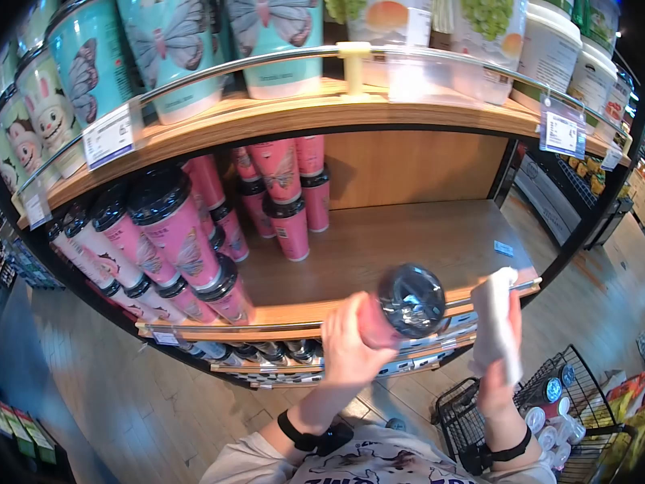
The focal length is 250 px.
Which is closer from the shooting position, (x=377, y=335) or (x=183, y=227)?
(x=183, y=227)

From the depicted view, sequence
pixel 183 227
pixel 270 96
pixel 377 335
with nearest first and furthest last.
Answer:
pixel 270 96, pixel 183 227, pixel 377 335

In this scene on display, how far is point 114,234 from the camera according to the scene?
24.5 centimetres

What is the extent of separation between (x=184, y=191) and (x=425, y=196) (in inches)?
25.18

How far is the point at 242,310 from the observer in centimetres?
45.6

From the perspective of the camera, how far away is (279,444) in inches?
10.50

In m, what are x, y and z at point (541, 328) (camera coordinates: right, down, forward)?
(2.116, 0.833, 1.582)

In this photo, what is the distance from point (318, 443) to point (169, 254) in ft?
1.12

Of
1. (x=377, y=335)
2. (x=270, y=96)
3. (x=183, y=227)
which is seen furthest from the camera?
(x=377, y=335)

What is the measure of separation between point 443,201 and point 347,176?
12.76 inches

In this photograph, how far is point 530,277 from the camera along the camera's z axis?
495mm

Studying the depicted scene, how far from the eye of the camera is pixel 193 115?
0.556 feet

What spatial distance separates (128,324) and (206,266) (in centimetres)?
40.9

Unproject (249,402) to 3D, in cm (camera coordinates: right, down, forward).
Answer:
(-47.1, 102.6, 129.9)

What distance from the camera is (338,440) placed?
29.3cm

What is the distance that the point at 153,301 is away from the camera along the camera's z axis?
0.41 metres

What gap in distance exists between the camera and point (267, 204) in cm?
48.0

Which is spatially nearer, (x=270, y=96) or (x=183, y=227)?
(x=270, y=96)

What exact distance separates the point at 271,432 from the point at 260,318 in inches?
10.11

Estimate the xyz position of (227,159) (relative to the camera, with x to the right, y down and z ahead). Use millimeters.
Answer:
(-243, -210, 575)

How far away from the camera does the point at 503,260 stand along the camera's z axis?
547mm

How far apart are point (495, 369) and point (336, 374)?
194 millimetres
